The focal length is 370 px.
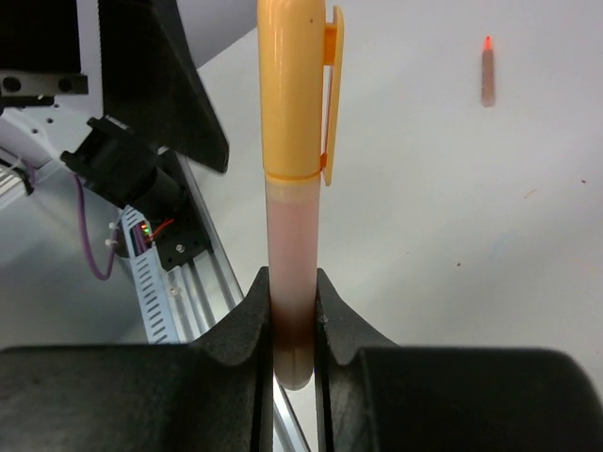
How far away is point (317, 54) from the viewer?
73 mm

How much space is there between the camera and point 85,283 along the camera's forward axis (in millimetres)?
521

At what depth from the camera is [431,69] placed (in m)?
0.459

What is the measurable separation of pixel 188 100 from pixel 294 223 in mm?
73

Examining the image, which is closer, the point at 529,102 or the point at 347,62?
the point at 529,102

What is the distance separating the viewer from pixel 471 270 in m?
0.340

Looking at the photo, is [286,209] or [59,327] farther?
[59,327]

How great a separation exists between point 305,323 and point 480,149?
357mm

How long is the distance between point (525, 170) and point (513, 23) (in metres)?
0.213

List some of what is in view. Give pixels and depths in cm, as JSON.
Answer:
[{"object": "red pen", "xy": [486, 75], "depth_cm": 41.8}, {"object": "orange pen", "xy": [292, 244], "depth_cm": 9.3}]

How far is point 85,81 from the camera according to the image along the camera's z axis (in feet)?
0.532

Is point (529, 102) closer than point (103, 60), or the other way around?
point (103, 60)

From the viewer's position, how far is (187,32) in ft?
2.141

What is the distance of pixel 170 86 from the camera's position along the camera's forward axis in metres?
0.135

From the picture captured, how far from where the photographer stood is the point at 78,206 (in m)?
0.601

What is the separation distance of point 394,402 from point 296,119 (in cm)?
5.9

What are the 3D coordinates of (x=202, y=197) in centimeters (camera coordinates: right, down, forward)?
(-13.5, -4.1, 51.2)

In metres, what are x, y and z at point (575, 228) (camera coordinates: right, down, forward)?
(0.245, 0.001, 0.324)
